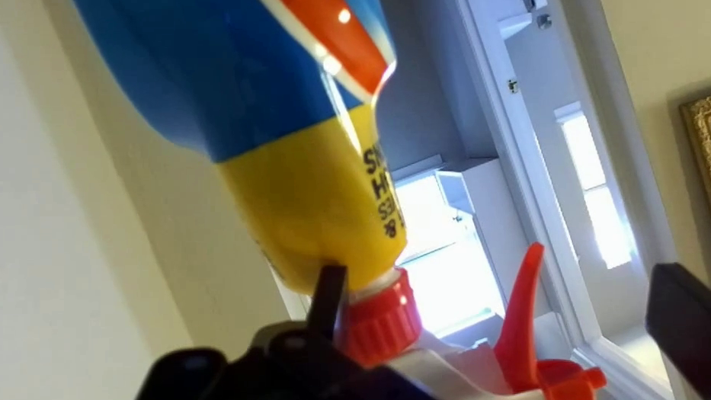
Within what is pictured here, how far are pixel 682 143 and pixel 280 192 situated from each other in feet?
4.066

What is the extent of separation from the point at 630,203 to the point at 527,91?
1.269 metres

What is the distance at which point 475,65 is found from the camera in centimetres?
222.5

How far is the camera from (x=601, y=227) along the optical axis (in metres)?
2.509

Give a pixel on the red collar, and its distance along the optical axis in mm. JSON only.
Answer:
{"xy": [385, 317], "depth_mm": 164}

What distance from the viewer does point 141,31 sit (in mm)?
131

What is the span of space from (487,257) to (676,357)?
2222 millimetres

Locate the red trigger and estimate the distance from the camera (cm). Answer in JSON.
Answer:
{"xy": [520, 324], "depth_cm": 17.8}

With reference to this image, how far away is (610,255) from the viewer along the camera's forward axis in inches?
99.03

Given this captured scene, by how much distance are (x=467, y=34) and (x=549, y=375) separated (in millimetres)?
2180

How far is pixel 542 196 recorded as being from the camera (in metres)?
2.143

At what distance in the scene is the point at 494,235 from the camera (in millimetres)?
2279

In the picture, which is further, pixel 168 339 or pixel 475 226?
pixel 475 226

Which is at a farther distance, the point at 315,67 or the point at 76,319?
the point at 76,319

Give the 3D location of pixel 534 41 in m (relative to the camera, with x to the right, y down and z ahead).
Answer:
(0.792, -0.700, 2.435)

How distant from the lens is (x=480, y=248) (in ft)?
7.721

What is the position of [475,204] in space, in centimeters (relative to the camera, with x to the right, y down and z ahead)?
(49.7, 1.9, 227.0)

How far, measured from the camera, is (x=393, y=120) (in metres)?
2.895

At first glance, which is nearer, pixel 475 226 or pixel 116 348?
pixel 116 348
